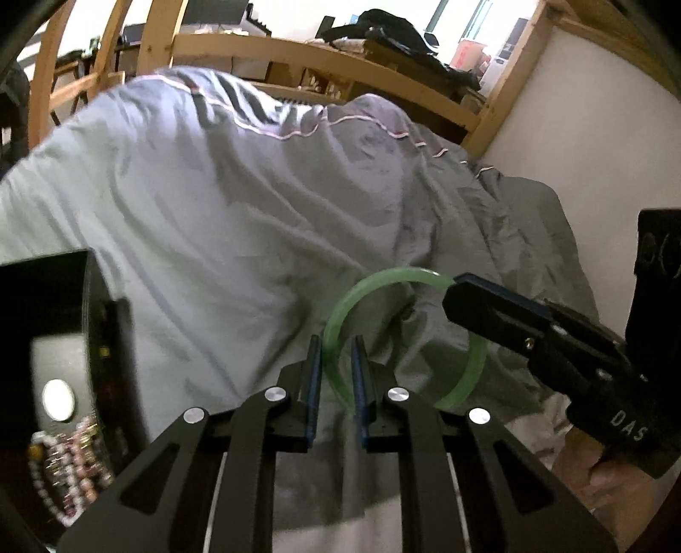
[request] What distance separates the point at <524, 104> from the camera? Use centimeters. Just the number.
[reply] 61.1
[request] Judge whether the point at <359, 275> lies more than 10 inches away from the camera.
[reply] no
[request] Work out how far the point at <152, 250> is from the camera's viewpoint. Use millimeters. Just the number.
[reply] 176
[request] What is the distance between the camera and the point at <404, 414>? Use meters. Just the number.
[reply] 0.071
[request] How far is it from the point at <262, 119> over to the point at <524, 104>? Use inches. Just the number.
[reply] 36.6
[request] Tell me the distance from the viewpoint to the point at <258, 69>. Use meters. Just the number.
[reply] 1.179
